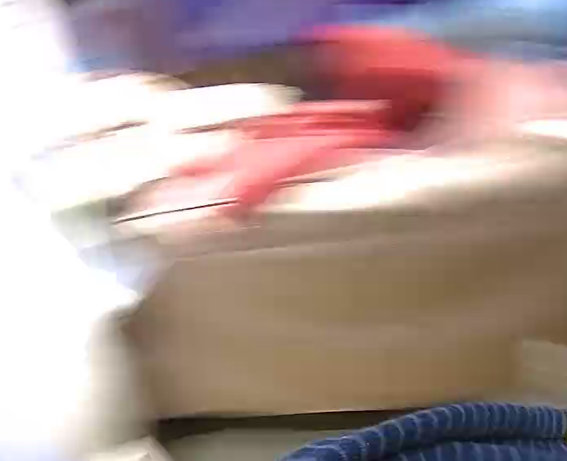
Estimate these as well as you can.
the spot at (494, 178) or the spot at (274, 296) nearer to camera -> The spot at (494, 178).
From the camera, how far is the spot at (355, 221), in cm? -> 100.9 centimetres.
Tell me the distance from the viewpoint to the spot at (121, 28). (in cm) -> 195.4 centimetres.
